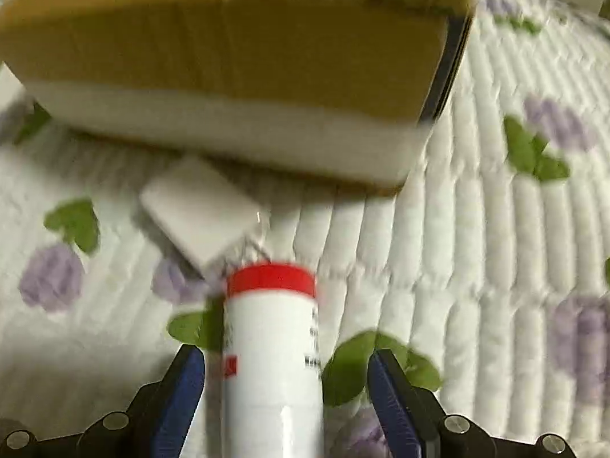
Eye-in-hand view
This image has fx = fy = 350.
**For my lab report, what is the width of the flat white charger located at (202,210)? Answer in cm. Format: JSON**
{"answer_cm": 3.9}

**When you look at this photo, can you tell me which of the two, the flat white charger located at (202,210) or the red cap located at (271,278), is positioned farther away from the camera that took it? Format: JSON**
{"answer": "flat white charger"}

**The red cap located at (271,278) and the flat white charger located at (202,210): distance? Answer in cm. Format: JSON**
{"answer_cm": 5.1}

